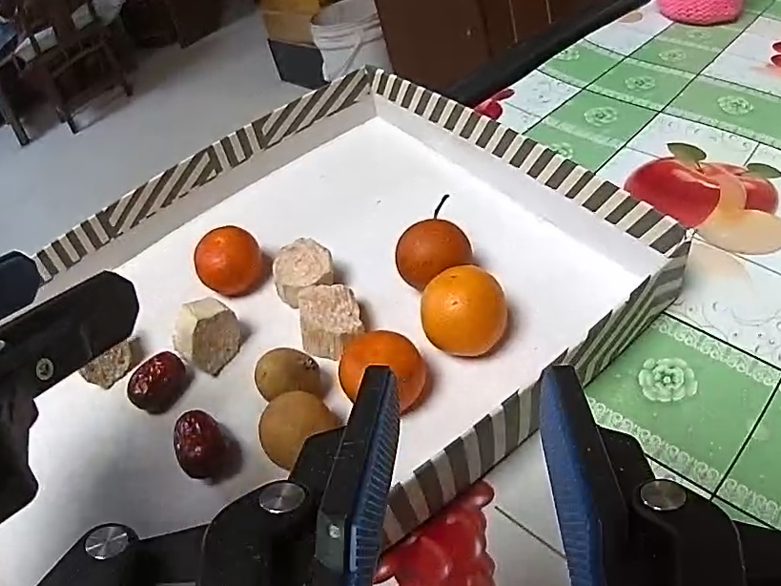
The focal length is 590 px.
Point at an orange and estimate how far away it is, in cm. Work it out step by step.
Pixel: (462, 309)
Opposite edges: (463, 265), (463, 355)
Apparent size = 355 - 265 = 90 px
Real size ~ 3.3 cm
Distance = focal length * real size / apparent size = 590 * 3.3 / 90 = 21.6 cm
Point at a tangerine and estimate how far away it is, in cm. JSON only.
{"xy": [229, 262], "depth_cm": 25.4}
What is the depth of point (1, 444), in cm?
7.1
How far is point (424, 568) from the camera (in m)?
0.168
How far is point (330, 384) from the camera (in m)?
0.221
